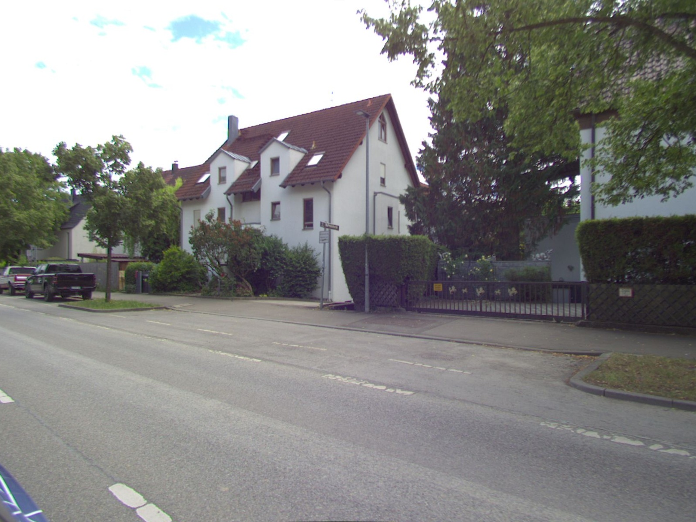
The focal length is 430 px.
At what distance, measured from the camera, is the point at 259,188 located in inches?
988

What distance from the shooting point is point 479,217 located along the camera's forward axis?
1930 cm

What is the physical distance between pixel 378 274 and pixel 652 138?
7.58 m

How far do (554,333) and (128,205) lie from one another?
15.5m

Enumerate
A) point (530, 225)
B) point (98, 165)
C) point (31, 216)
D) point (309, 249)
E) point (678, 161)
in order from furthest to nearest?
point (31, 216), point (309, 249), point (530, 225), point (98, 165), point (678, 161)

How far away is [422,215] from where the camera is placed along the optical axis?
1909 cm

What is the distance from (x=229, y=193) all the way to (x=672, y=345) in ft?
71.7

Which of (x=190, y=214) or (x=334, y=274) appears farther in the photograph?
(x=190, y=214)

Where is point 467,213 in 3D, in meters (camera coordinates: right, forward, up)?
(5.32, 19.36, 2.05)

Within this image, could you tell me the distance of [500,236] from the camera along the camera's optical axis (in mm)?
19397

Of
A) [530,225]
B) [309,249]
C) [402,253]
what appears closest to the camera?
[402,253]

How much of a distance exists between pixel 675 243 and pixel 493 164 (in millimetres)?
10914

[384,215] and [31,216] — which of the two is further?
[31,216]

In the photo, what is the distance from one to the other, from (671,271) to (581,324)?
6.55ft

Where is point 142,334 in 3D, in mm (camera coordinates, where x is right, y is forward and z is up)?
(-4940, 10347, -1708)

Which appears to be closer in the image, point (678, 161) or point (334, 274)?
point (678, 161)

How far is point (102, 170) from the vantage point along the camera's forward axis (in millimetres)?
18195

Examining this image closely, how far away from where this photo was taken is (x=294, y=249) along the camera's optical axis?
23.2 meters

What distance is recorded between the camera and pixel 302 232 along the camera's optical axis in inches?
907

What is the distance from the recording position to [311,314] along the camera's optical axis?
45.9 ft

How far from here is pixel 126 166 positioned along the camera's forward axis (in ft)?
60.1

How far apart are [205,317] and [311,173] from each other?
10495 mm

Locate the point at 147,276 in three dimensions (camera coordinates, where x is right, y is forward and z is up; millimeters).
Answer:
(-11889, 25568, -875)
